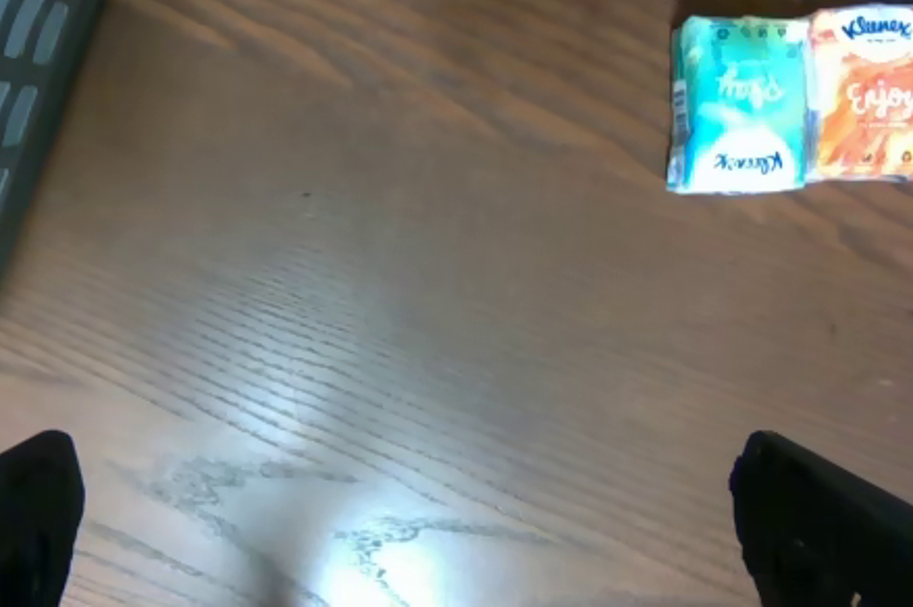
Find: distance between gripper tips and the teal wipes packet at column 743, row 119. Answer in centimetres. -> Approximately 25.1 cm.
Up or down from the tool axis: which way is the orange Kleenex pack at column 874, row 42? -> It's up in the gripper's frame.
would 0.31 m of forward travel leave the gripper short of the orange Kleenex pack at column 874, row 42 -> No
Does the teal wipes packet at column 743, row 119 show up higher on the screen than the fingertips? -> Yes.
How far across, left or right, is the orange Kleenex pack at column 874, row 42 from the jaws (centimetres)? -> Should be 19.8 cm to the right.
